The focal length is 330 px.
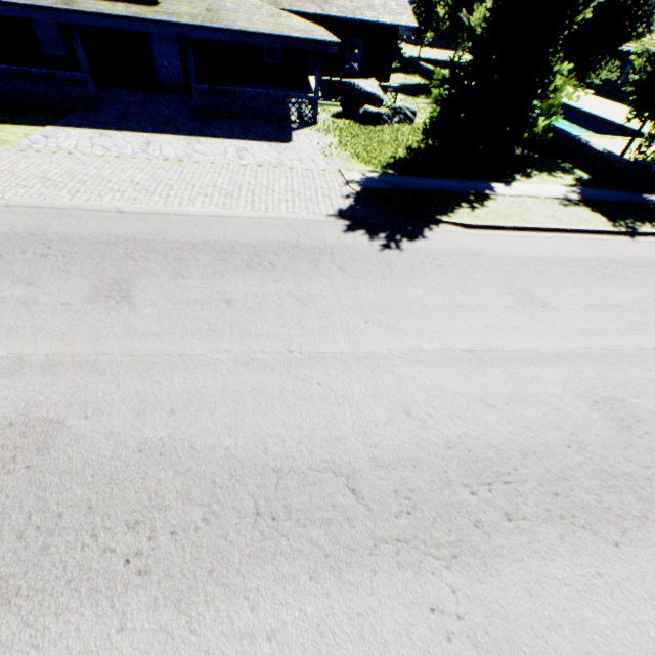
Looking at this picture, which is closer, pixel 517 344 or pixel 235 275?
pixel 517 344

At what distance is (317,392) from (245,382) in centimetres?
105

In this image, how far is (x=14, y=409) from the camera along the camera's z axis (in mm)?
4066

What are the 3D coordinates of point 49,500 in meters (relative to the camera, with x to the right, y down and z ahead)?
(-2.90, 1.81, 3.42)

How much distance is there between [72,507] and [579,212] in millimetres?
13645

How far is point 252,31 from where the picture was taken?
38.9ft

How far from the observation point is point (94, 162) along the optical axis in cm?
953

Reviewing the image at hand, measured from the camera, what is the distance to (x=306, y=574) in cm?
319

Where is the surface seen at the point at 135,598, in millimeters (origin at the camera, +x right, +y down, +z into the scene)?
(-1728, 2438, 2949)

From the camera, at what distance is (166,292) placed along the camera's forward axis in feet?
19.2

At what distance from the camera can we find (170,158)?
10.4 m

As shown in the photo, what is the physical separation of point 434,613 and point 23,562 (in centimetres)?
387

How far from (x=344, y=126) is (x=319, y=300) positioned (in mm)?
12459

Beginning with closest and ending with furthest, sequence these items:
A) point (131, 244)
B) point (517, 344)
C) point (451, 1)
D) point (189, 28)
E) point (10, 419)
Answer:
point (10, 419) → point (517, 344) → point (131, 244) → point (189, 28) → point (451, 1)

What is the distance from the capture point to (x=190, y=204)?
27.0ft

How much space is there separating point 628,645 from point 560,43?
51.0ft

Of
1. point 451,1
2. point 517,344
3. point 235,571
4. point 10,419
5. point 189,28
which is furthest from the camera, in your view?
point 451,1

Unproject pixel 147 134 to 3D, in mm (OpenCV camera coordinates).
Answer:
(-6440, -6917, 11742)

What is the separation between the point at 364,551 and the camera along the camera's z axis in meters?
3.38

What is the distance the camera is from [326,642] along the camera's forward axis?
2869 millimetres

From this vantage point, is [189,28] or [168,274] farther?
[189,28]

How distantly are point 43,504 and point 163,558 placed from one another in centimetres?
143

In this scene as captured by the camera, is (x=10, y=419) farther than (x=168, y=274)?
No
